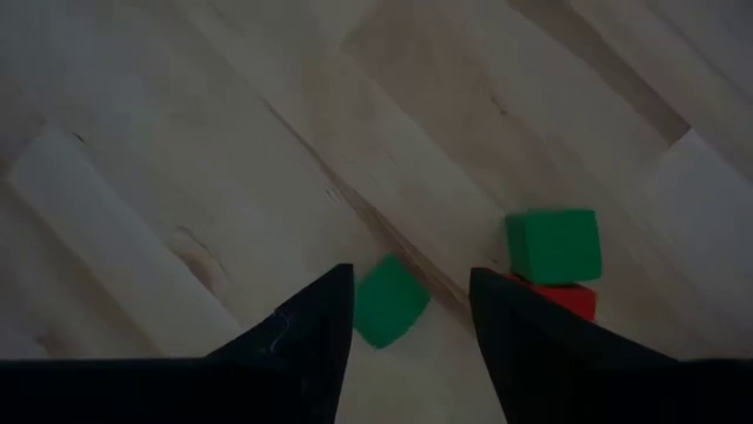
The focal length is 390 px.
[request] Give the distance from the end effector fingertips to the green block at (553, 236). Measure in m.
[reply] About 0.082 meters.
